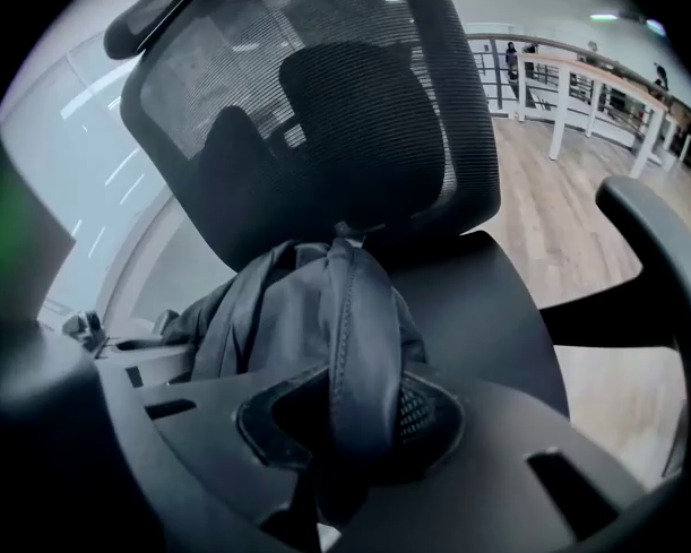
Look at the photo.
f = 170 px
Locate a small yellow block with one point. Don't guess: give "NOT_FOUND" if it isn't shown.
NOT_FOUND

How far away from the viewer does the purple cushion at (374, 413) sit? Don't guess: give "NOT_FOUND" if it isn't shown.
NOT_FOUND

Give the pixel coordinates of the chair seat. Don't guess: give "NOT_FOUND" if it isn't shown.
(484, 316)

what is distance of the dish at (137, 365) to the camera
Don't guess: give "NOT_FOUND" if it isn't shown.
NOT_FOUND

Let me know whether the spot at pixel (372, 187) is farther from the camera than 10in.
No

